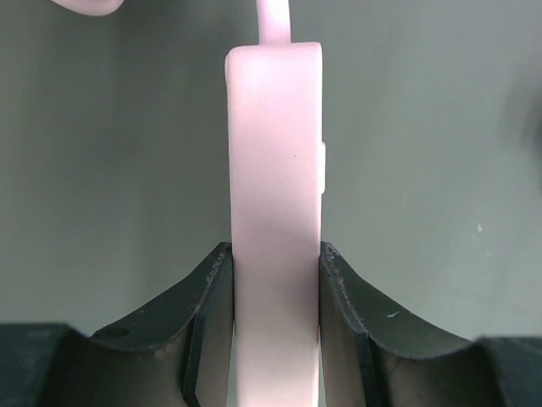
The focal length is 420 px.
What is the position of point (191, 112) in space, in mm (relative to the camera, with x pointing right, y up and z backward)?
(-35, 40, -184)

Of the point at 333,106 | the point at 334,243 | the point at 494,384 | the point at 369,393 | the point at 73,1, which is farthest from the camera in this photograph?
the point at 334,243

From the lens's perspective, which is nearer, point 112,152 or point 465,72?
point 112,152

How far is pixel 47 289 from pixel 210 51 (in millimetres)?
124

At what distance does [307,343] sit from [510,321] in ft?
0.745

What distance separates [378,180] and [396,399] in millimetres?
181

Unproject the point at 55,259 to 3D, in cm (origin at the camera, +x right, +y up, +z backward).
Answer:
(-9.2, -2.4, -18.1)

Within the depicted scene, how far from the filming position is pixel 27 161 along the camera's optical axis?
16.8 centimetres

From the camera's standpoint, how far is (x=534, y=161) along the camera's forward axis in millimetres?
262

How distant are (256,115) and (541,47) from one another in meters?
0.213

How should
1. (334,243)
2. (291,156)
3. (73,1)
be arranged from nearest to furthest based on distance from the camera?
(291,156)
(73,1)
(334,243)

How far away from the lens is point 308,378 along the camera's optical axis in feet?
0.447

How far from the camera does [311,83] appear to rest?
11.6 centimetres

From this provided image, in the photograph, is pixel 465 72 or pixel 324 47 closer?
pixel 324 47

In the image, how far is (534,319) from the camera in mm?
302

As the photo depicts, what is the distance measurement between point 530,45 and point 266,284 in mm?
217

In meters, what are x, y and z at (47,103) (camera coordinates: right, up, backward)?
(-0.088, 0.039, -0.165)

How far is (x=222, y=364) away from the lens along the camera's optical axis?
0.119 meters

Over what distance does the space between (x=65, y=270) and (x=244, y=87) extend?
0.123m

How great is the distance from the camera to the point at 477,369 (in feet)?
0.114

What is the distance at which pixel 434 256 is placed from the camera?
254mm

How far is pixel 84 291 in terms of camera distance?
0.189m

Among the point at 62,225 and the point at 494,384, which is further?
the point at 62,225
